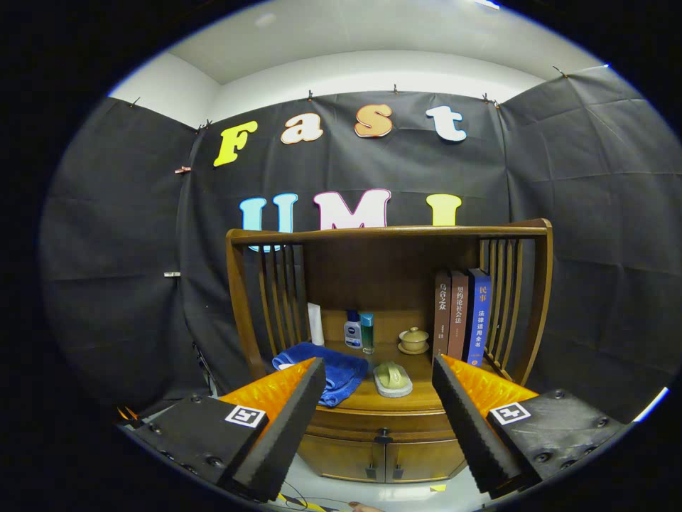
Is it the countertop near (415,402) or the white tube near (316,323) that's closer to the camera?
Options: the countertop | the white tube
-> the countertop
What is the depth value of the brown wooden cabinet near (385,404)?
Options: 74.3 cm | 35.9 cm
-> 35.9 cm
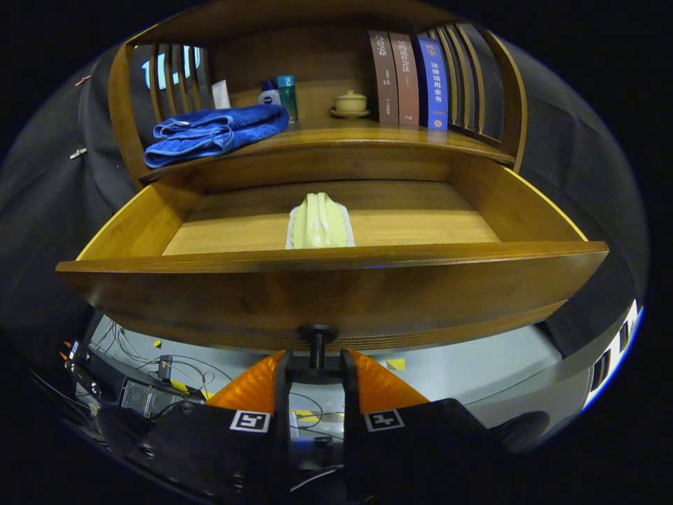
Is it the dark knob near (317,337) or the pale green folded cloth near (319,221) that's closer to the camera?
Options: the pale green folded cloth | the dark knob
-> the dark knob
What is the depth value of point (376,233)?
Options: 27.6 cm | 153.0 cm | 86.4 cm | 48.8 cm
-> 27.6 cm
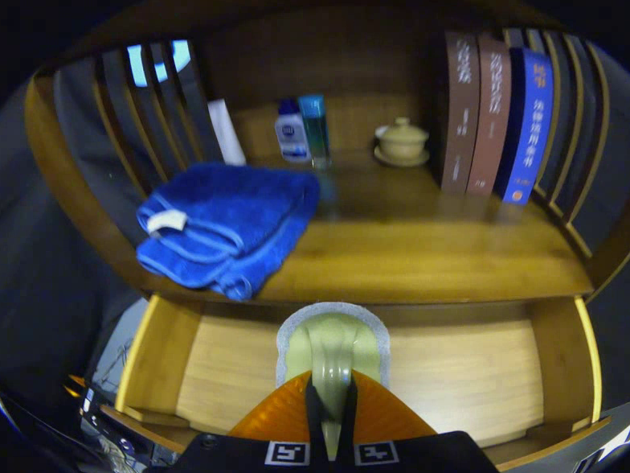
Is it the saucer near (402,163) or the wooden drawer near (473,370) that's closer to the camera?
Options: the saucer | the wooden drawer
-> the wooden drawer
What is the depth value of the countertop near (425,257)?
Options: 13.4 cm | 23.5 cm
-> 23.5 cm
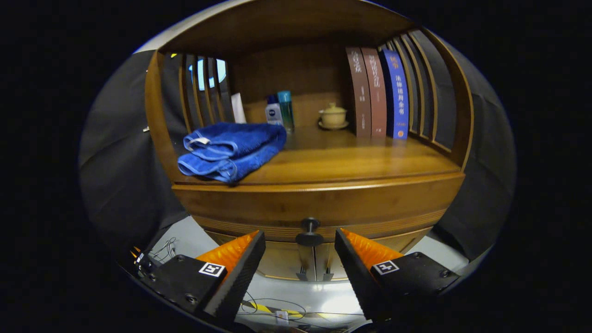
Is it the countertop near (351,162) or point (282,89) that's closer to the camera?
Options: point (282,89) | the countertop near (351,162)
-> the countertop near (351,162)
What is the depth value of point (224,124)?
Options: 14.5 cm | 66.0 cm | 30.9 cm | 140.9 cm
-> 30.9 cm
